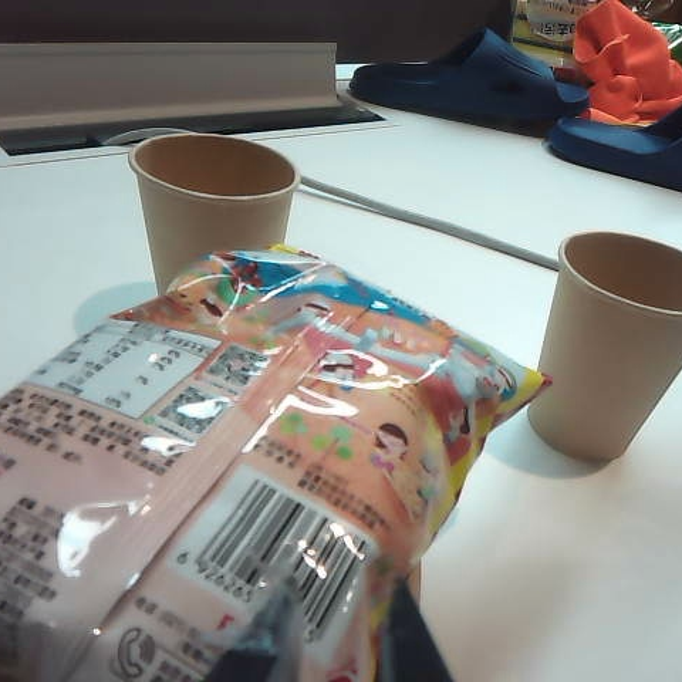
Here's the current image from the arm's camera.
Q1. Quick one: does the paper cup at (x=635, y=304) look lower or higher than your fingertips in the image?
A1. In the image, the paper cup at (x=635, y=304) appears higher than the fingertips.

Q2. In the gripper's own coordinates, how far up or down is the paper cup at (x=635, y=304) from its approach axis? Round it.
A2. It's 3 cm down in the gripper's frame.

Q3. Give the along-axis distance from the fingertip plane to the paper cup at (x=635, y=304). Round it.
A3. Still 17 cm.

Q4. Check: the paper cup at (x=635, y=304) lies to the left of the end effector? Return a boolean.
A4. false

